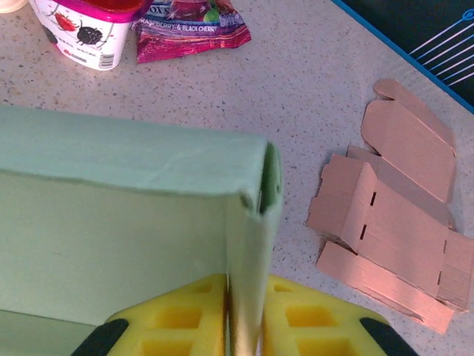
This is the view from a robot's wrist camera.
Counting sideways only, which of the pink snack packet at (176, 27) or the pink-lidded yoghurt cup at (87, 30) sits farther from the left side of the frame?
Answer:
the pink snack packet
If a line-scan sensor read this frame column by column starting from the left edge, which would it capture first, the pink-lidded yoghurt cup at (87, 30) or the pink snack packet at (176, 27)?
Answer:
the pink-lidded yoghurt cup
